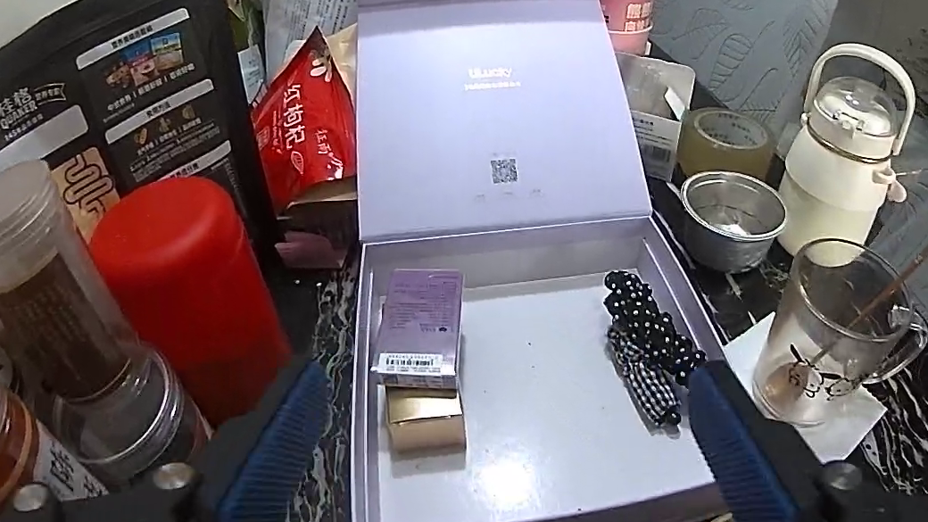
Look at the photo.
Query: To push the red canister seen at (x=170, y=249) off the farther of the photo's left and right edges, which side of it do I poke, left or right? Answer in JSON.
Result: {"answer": "left"}
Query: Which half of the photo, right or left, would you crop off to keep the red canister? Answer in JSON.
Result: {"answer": "right"}
